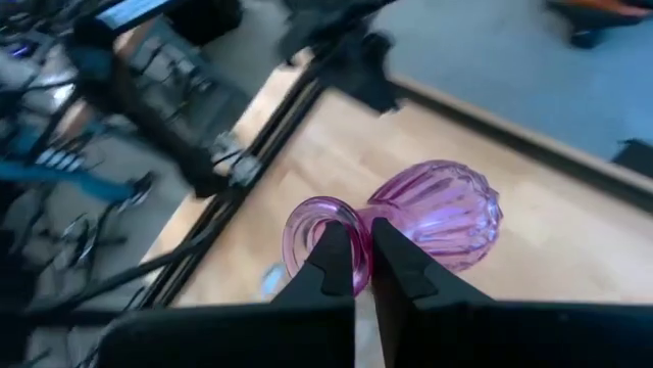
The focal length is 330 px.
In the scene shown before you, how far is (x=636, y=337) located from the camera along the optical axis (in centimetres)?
3.5

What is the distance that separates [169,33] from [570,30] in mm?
1783

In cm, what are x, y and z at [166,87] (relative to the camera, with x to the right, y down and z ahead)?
(-126.8, -77.5, 264.2)

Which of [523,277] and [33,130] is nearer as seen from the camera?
[523,277]

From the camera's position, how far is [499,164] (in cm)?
49.9

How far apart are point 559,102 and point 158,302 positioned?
1510mm

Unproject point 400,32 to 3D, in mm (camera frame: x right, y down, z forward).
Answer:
(407, -841, 1834)

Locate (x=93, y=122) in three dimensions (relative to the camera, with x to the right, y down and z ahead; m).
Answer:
(-1.131, -0.305, 1.608)

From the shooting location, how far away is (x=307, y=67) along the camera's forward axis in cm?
32.5

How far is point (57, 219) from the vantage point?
281.1 centimetres

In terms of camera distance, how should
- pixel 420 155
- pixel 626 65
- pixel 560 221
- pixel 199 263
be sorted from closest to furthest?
pixel 560 221, pixel 420 155, pixel 199 263, pixel 626 65

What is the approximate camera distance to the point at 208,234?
75.5cm

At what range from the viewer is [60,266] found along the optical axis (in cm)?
271.1

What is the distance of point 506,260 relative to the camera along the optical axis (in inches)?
17.83

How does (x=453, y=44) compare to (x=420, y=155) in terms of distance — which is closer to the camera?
(x=420, y=155)

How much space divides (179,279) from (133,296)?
5.72 inches

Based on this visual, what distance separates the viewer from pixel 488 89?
1.450 meters

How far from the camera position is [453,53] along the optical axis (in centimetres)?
160.1

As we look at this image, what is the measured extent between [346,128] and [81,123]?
151.1 cm

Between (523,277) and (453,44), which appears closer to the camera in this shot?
(523,277)

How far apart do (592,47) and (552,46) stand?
0.134 metres

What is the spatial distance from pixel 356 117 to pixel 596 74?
1.147m

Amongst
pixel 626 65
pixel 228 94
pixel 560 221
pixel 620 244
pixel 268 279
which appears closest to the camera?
pixel 620 244
